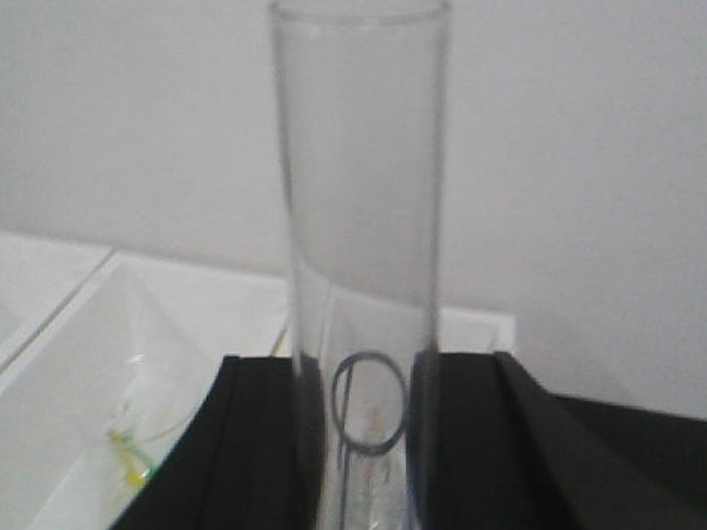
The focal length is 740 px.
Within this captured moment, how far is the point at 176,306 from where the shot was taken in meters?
0.580

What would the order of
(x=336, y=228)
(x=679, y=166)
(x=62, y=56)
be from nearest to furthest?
1. (x=336, y=228)
2. (x=679, y=166)
3. (x=62, y=56)

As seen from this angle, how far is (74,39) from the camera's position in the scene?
559mm

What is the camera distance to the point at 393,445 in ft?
0.322

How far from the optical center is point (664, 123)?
503 mm

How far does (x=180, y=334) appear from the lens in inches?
23.17

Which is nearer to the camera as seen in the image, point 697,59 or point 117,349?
point 697,59

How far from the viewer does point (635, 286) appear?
1.889 ft

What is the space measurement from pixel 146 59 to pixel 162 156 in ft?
0.262

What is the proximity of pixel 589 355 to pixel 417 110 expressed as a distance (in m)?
0.570

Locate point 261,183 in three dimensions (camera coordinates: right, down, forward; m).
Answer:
(-0.073, -0.065, 0.591)

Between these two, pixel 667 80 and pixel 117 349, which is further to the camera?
pixel 117 349

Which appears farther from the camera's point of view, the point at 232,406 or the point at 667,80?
the point at 667,80

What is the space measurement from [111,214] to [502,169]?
0.330 meters

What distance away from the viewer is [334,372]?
96mm

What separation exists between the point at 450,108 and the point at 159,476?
0.470m

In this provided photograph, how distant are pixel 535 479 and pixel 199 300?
19.95 inches

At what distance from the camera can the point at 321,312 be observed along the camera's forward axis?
0.315ft

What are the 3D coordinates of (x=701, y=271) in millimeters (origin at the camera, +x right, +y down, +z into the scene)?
(260, 5, 558)

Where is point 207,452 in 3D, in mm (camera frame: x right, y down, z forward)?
(-17, 22, 90)

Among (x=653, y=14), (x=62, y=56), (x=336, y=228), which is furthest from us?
(x=62, y=56)

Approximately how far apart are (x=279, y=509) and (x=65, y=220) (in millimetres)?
623

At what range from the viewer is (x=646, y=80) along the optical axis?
1.608 feet
